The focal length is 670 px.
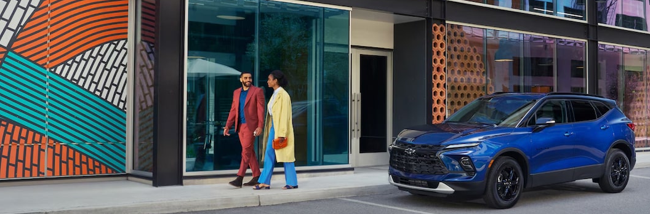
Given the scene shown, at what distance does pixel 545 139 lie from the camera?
9733 millimetres

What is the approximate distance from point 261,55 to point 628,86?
13103 mm

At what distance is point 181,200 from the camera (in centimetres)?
911

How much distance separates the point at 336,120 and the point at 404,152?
3843 millimetres

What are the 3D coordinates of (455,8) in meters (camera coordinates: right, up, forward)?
(3.00, 2.25, 15.35)

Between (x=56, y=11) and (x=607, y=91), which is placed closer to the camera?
(x=56, y=11)

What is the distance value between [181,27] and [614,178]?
299 inches

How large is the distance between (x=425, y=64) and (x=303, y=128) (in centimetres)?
359

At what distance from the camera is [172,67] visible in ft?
36.4

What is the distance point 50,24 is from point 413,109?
771 centimetres

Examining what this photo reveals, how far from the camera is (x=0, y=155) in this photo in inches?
428

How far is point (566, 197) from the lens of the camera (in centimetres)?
1059

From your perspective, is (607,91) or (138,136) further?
(607,91)

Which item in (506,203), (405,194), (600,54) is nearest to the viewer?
(506,203)

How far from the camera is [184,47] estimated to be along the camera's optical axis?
36.8 feet

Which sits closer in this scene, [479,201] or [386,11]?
[479,201]

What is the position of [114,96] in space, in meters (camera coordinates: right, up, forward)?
(-3.76, 0.19, 12.07)

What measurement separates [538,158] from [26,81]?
26.9ft

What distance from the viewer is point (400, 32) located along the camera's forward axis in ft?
51.0

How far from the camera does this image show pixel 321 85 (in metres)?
13.1

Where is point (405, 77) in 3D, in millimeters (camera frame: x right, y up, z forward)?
(1840, 670, 15351)

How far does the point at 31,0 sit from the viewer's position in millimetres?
11196

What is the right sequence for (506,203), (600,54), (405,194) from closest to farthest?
(506,203) → (405,194) → (600,54)
